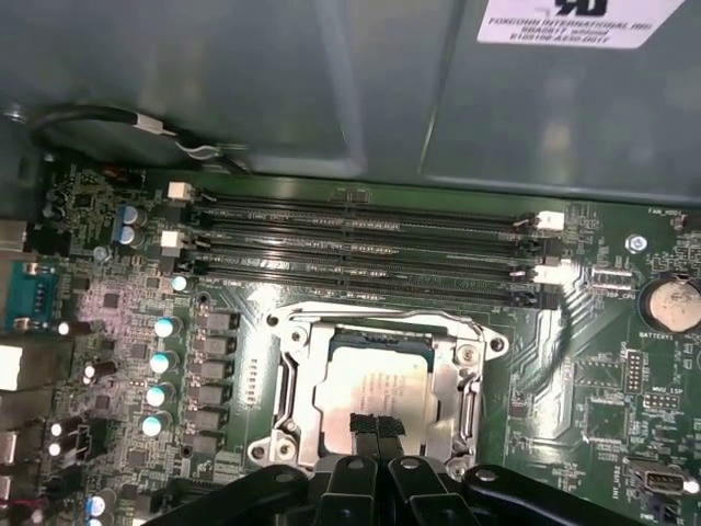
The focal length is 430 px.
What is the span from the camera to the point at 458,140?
13.7cm

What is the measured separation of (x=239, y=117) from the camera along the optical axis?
0.465 ft

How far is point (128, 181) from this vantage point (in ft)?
0.652

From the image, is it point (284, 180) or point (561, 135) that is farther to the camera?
point (284, 180)

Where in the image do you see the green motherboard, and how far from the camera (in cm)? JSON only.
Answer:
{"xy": [613, 379], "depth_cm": 17.5}

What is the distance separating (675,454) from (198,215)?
21.8cm

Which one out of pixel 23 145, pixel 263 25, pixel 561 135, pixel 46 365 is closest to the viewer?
pixel 263 25

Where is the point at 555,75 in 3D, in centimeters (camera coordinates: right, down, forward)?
(4.5, -4.2, 9.4)

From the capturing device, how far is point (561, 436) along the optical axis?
0.175 meters

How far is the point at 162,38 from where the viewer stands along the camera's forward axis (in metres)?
0.098

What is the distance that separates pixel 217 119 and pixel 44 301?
0.407ft

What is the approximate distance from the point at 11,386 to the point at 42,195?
0.086 meters

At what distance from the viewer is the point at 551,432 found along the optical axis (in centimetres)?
17.6

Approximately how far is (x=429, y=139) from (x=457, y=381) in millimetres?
95

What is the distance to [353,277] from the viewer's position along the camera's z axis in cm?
18.5

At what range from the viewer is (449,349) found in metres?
0.175

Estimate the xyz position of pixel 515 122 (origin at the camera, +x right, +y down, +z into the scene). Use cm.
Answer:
(4.6, -4.0, 11.9)
